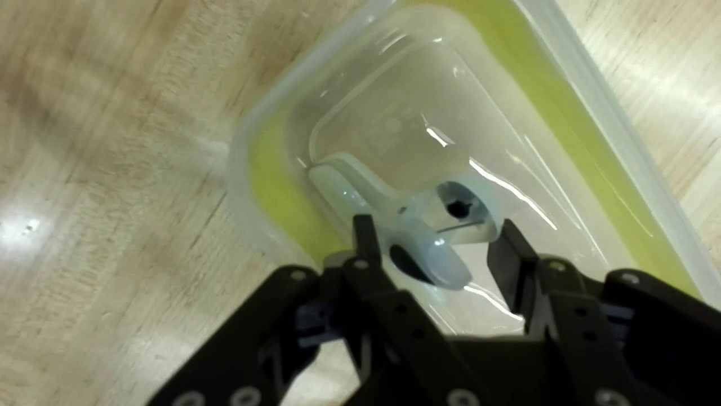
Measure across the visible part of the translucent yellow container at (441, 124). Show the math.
Actual size: about 22.1 cm
Edge pixels: (229, 167), (653, 167)
Apparent size = 653 - 229 = 424 px
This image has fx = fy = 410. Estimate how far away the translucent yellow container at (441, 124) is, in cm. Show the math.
Depth = focal length * actual size / apparent size = 410 * 22.1 / 424 = 21.4 cm
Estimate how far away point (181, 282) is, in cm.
20.1
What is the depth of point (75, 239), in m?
0.189
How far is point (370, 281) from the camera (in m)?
0.116
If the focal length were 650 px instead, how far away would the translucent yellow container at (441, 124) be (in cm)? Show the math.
Depth = focal length * actual size / apparent size = 650 * 22.1 / 424 = 33.9 cm
